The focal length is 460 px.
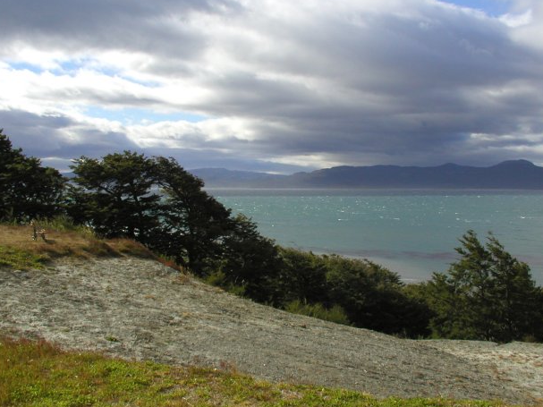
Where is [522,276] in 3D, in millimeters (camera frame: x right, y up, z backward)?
(16574, -4844, -30935)

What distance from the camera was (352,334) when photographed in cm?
1391

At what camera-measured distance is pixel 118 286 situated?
46.1 feet

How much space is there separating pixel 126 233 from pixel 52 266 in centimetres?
1399

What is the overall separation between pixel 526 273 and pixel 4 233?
31093mm

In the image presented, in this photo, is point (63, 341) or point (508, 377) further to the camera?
point (508, 377)

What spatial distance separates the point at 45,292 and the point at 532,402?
12.1m

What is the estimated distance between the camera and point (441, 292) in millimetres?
33090

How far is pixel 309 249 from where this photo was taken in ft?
242

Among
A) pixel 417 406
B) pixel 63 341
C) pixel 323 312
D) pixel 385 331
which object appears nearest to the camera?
pixel 417 406

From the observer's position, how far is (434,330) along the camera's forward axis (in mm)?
32227

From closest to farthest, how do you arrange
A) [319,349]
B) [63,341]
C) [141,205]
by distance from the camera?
[63,341]
[319,349]
[141,205]

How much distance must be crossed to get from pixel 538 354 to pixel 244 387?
13140mm

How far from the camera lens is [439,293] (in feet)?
109

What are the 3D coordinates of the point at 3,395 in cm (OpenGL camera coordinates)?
(-363, -260, -619)

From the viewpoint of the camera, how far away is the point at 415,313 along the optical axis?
3727 cm

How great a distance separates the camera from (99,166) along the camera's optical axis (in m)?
29.5

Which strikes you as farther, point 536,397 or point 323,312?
point 323,312

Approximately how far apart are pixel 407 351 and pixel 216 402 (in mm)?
8109

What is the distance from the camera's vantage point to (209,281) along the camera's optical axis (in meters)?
20.1

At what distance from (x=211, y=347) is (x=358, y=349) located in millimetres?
4250

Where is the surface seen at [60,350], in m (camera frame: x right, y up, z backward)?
(-3.73, -2.59, -8.12)

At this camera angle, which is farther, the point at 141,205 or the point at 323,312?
the point at 141,205
